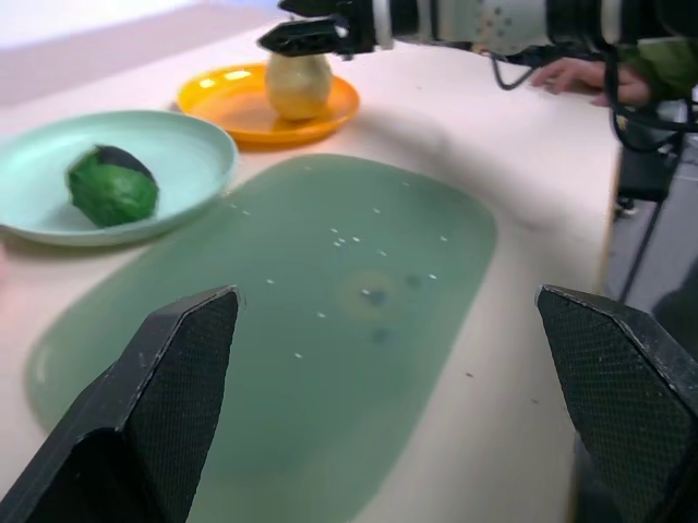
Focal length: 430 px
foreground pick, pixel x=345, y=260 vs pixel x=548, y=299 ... pixel x=548, y=299
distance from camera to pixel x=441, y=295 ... 278 mm
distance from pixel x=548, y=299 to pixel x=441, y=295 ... 181 mm
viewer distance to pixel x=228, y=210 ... 332 mm
